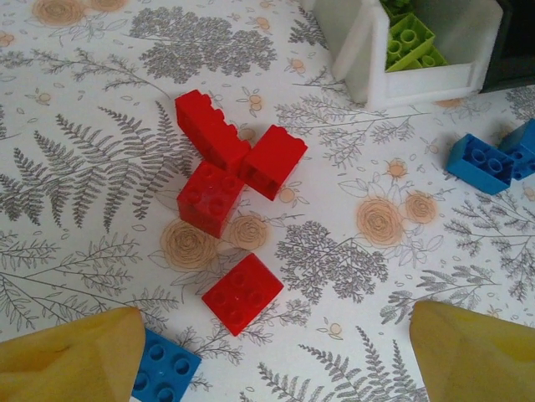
1. Cutting the print down the middle and keeping only the right piece, would you still have most of the black container @ x=512, y=66?
yes
2. Suppose the black container @ x=512, y=66 gets nudged to the left in the picture; would it end up more centred?
yes
